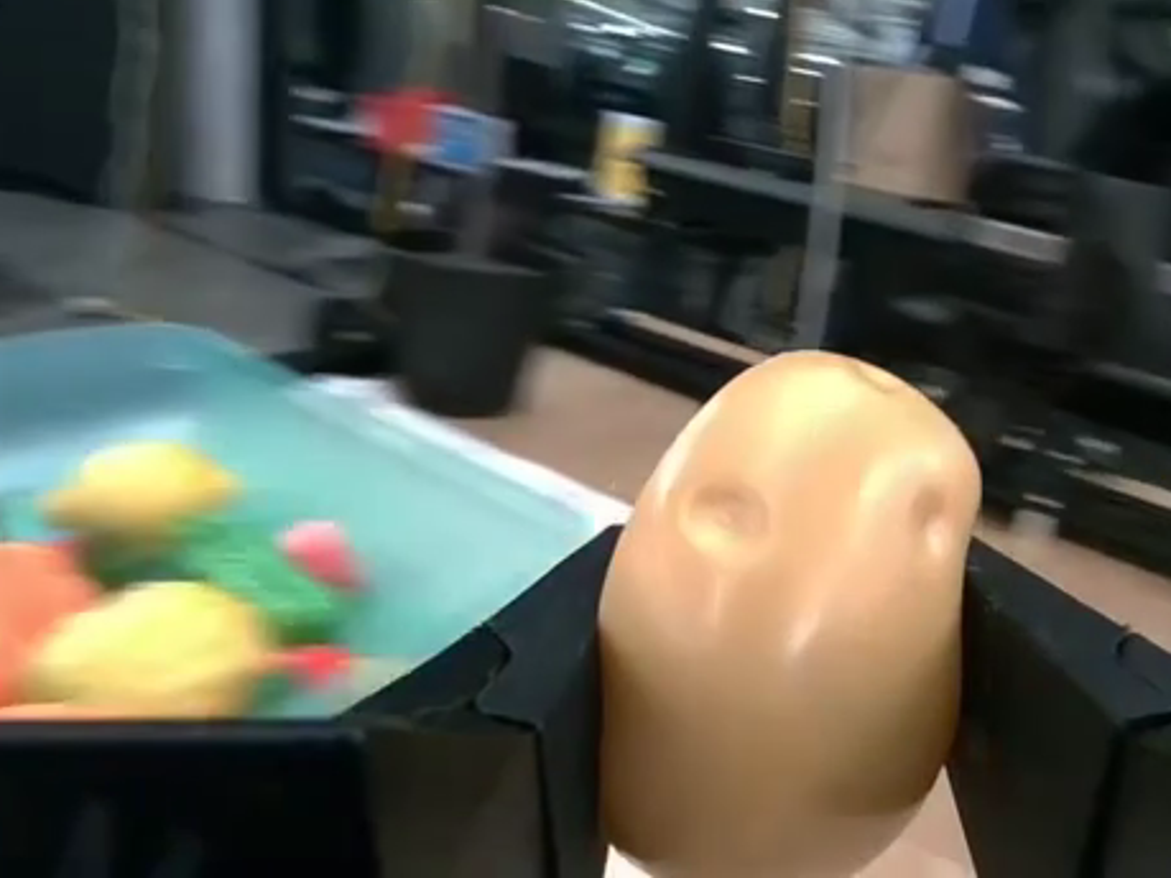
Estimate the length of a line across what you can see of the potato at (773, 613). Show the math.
Physical size: about 3.7 cm
Edge pixels: (600, 613), (960, 613)
Size in the image = 960 - 600 = 360 px
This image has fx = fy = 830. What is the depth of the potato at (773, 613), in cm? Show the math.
Distance = focal length * physical size / size in the image = 830 * 3.7 / 360 = 8.5 cm
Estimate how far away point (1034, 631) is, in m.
0.075
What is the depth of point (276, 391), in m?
0.347
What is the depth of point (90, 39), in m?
3.712
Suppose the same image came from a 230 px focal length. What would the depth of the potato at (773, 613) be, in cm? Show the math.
Distance = focal length * physical size / size in the image = 230 * 3.7 / 360 = 2.4 cm
